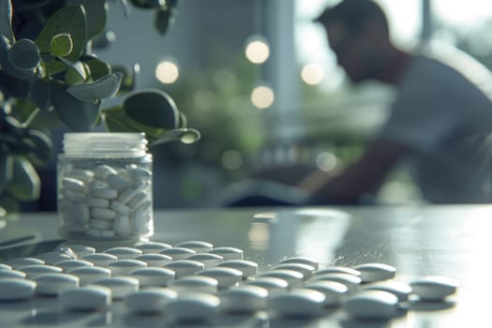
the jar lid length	4.2 cm
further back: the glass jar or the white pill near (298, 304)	the glass jar
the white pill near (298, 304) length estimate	1.9 cm
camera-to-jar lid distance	54.5 cm
